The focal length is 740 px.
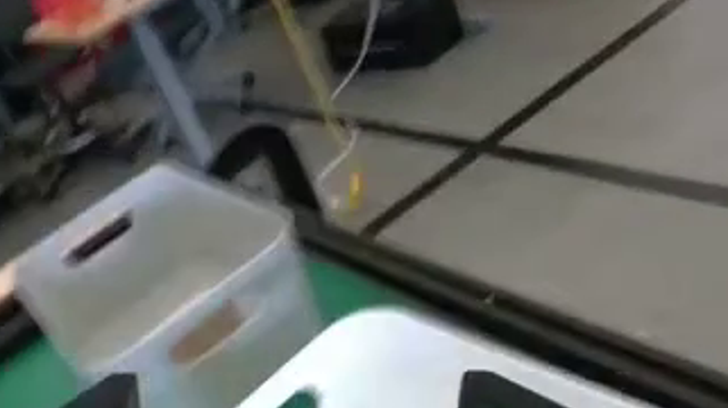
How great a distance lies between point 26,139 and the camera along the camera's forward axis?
3397 mm

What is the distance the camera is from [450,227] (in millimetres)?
1969

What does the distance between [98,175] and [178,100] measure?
831 mm

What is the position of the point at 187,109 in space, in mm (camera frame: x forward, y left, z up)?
(2625, 642, 340)

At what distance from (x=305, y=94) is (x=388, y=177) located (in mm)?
927

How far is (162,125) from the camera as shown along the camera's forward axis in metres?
3.381

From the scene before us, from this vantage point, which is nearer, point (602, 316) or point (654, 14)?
point (602, 316)

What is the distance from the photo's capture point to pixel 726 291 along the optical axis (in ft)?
4.959

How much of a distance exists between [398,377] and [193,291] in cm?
24.2

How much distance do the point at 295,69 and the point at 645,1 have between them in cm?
137.9

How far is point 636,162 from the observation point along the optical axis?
1950 millimetres

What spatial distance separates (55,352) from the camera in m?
0.496

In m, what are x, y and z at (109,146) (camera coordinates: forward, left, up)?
(3.347, 1.195, 0.278)

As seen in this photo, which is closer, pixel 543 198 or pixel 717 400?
pixel 717 400

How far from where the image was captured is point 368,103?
9.162 feet

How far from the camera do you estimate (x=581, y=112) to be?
2.233 m

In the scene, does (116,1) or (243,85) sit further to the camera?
(243,85)
